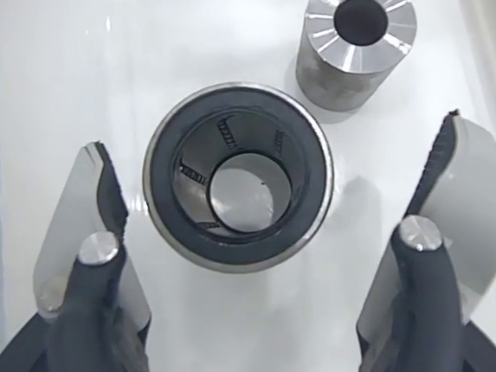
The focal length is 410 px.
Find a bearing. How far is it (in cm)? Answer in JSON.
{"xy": [241, 254], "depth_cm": 10.6}
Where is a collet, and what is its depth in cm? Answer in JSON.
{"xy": [340, 78], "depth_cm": 14.2}
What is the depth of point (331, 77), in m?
0.15
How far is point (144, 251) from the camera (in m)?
0.17
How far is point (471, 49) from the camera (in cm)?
18.9
